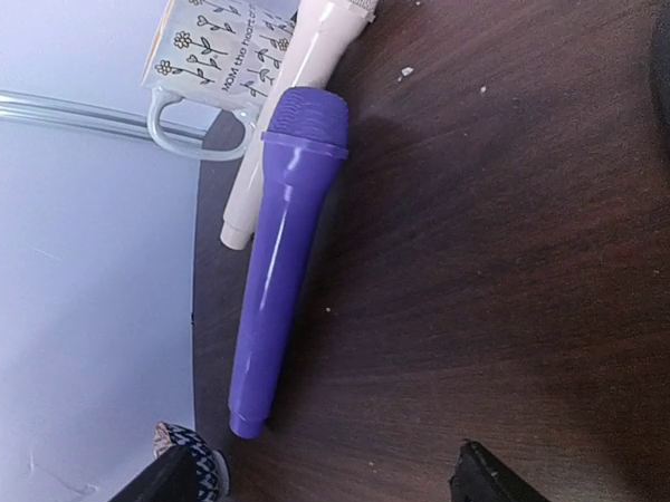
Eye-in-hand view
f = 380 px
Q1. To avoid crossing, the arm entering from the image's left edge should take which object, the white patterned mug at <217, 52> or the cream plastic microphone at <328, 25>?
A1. the white patterned mug

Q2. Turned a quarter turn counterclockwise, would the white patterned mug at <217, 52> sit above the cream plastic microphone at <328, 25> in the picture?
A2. no

